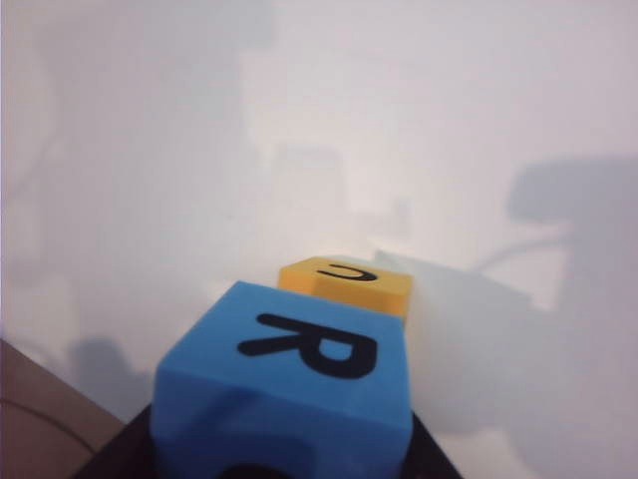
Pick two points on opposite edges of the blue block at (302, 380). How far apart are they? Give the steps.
Real size ≈ 5.0 cm
Opposite edges: (156, 380), (408, 380)
Apparent size = 408 − 156 = 252 px
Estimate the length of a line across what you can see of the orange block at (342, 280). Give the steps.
Real size ≈ 5.2 cm
Opposite edges: (286, 265), (409, 299)
Apparent size = √((409 − 286)² + (299 − 265)²) = 128 px
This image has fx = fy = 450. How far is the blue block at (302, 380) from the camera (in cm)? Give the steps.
Distance from the camera = focal length × real size / apparent size = 450 × 5.0 / 252 = 8.9 cm
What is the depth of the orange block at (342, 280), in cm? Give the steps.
Distance from the camera = focal length × real size / apparent size = 450 × 5.2 / 128 = 18.3 cm
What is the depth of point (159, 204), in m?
0.247
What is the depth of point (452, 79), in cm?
20.4
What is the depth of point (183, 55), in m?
0.238
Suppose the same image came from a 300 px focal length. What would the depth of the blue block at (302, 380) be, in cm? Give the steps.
Distance from the camera = focal length × real size / apparent size = 300 × 5.0 / 252 = 6.0 cm
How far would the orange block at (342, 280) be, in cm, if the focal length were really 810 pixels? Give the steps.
Distance from the camera = focal length × real size / apparent size = 810 × 5.2 / 128 = 32.9 cm
